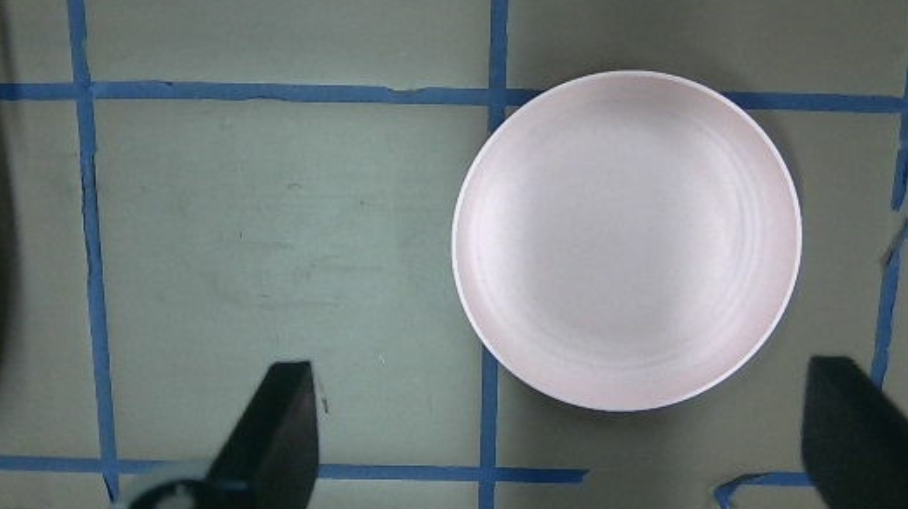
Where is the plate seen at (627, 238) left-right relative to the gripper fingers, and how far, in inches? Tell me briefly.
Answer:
Close to 2.2 inches right.
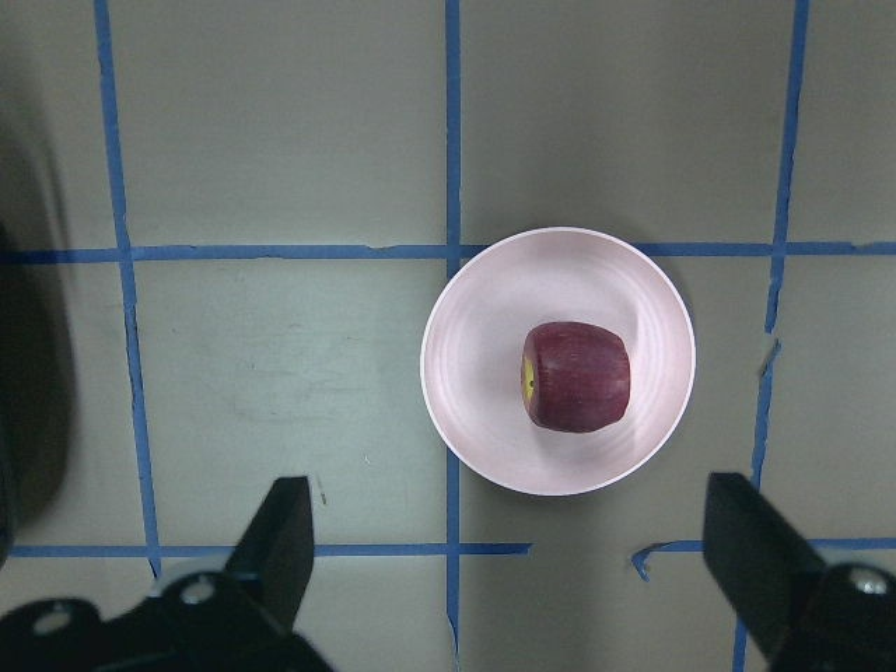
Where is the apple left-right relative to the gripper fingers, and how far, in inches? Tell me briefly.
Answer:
Close to 2.2 inches right.
